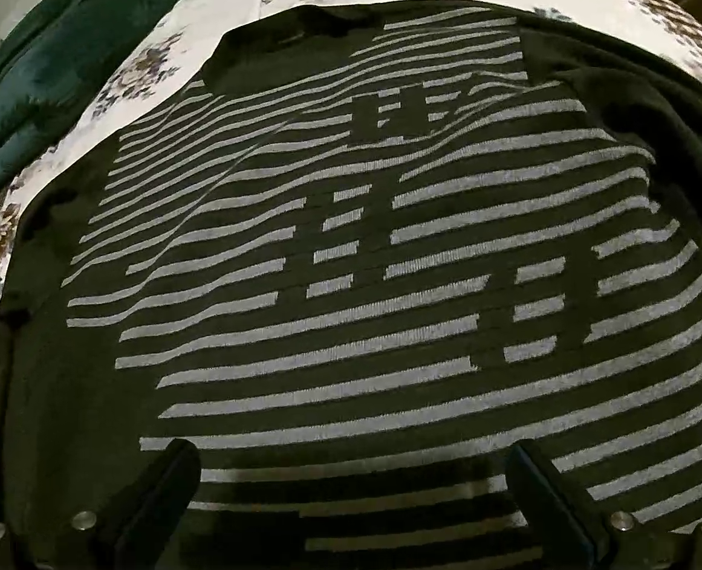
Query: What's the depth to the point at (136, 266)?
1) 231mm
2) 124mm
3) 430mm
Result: 1)
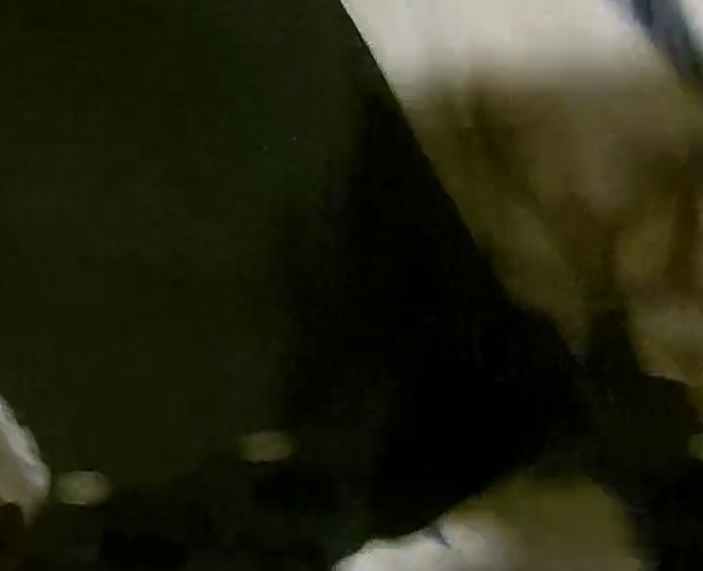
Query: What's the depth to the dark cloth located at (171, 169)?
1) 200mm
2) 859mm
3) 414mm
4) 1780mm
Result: 1)
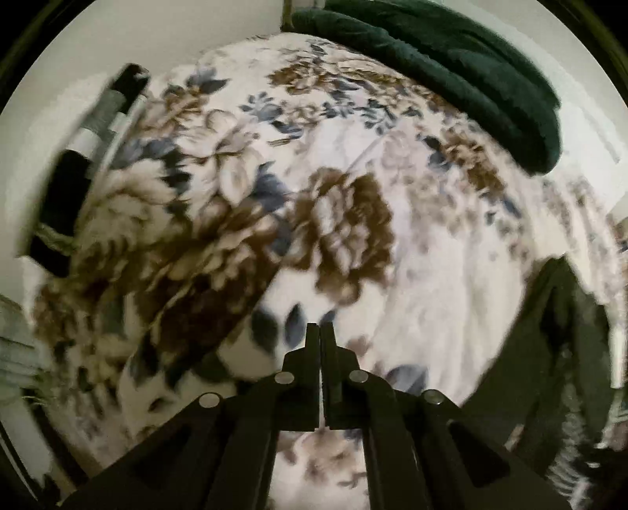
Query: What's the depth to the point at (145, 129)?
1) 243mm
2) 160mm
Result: 1)
